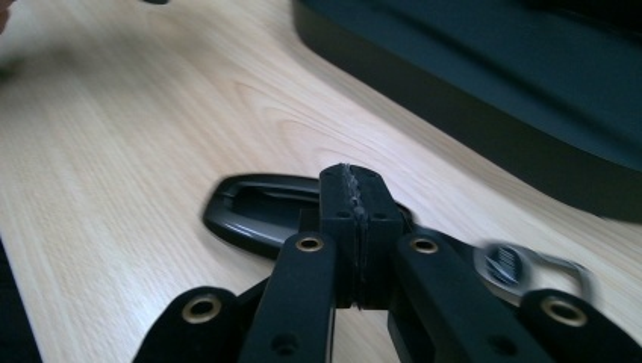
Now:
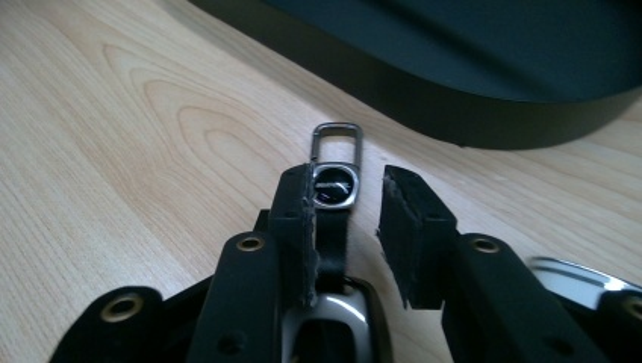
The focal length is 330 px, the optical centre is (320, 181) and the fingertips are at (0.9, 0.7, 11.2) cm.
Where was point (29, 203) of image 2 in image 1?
[175, 224]
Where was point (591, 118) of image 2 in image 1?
out of view
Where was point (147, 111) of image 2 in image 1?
[283, 148]
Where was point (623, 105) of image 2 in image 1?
out of view
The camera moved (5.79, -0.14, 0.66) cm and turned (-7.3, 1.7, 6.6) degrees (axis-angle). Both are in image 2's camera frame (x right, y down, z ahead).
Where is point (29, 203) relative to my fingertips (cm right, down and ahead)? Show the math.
Match in image 1: (175, 224)
Lens distortion: small
With the camera's turn undone = (175, 224) rotated by (7.3, -1.7, -6.6) degrees = (168, 199)
Disparity in x = 168 − 29 = 139 px
Pixels from centre = 168 − 320 = -152 px
Depth = (focal length × move right − pixels from centre × move ahead) / disparity = (330 × 5.79 − (-152) × 0.66) / 139 = (1910.7 − (-100.32)) / 139 = 2011.02 / 139 = 14.5 cm
Right of the camera = (x − centre x) × depth / focal length = (29 − 320) × 14.5 / 330 = -12.8 cm
Down from the camera = (y − centre y) × depth / focal length = (203 − 181) × 14.5 / 330 = 1.0 cm
Offset = (right, down, depth) − fingertips = (-12.8, 1.0, 14.5) − (0.9, 0.7, 11.2) = (-13.7, 0.3, 3.3) cm
If I closed now, would that point be between the fingertips? no
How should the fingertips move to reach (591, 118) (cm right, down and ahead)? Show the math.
Match in image 1: out of view, so can't triangulate
Depth ≈ 12.0 cm
Right of the camera = (x − centre x) × depth / focal length = (591 − 320) × 12.0 / 330 = 9.9 cm
Down from the camera = (y − centre y) × depth / focal length = (118 − 181) × 12.0 / 330 = -2.3 cm
Offset = (right, down, depth) − fingertips = (9.9, -2.3, 12.0) − (0.9, 0.7, 11.2) = (9.0, -3.0, 0.8) cm
If I closed now, would that point be between the fingertips? no
